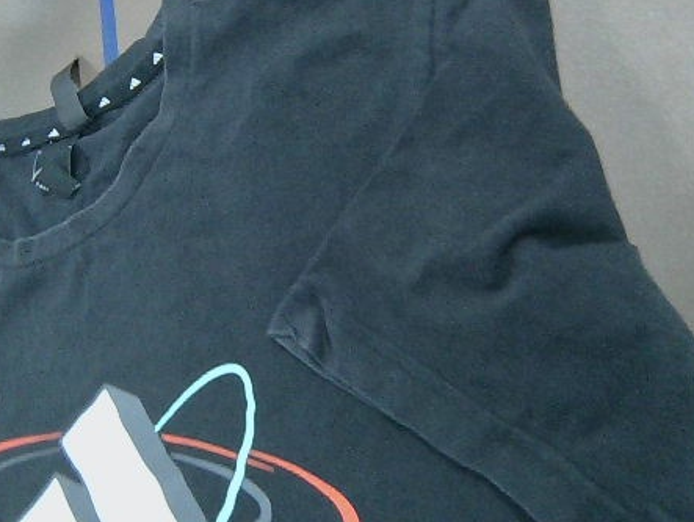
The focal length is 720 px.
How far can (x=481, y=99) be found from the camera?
0.915 ft

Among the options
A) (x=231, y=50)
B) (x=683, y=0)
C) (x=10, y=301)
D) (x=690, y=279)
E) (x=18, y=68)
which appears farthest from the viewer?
(x=18, y=68)

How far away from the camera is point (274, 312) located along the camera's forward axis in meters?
0.311

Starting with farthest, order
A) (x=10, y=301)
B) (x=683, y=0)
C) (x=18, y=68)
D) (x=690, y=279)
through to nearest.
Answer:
(x=18, y=68), (x=10, y=301), (x=683, y=0), (x=690, y=279)

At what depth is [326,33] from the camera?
0.335 metres

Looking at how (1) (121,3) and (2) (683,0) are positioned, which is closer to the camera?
(2) (683,0)

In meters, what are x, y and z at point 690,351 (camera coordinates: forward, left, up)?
(0.224, -0.103, -0.027)

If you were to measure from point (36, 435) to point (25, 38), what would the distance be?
0.774ft

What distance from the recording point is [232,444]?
12.24 inches

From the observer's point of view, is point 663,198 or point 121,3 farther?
point 121,3

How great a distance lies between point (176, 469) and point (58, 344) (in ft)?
0.317

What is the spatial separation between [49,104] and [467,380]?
29.2cm

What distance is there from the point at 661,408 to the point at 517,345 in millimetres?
47

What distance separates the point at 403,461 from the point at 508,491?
1.71 inches

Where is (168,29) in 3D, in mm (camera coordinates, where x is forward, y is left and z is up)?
(363, 91, 118)

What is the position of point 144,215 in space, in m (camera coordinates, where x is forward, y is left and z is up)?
(0.356, 0.101, 0.023)

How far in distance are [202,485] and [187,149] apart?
0.520ft

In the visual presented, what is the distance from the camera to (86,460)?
340 mm

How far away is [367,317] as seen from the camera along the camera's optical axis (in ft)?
0.938

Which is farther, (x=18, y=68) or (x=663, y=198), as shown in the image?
(x=18, y=68)

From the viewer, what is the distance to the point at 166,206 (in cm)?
35.1

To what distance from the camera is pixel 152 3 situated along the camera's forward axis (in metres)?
0.391

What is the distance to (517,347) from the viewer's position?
0.810ft
